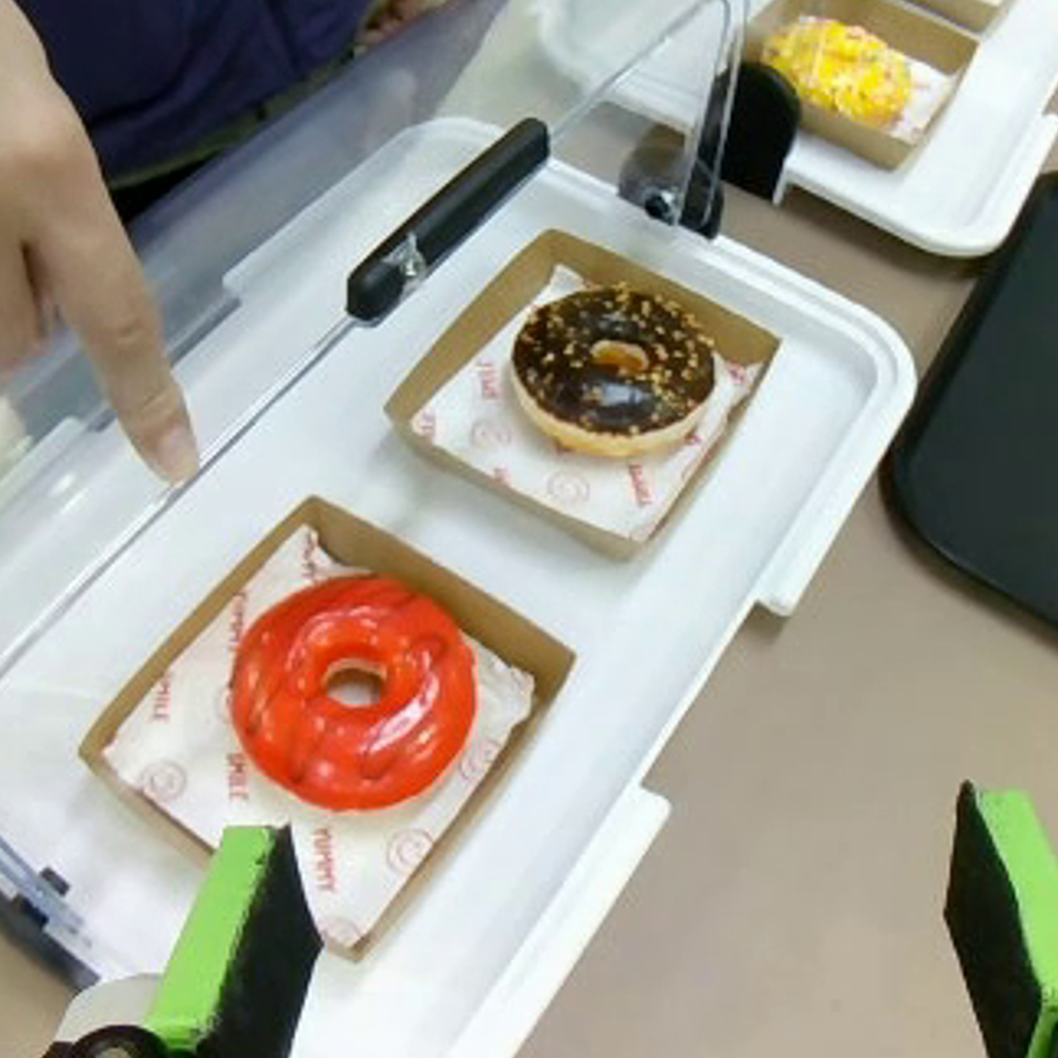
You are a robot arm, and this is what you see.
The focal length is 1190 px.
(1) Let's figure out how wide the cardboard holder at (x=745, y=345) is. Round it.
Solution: 14 cm
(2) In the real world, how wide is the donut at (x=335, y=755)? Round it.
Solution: 9 cm
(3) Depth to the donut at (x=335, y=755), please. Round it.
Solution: 40 cm
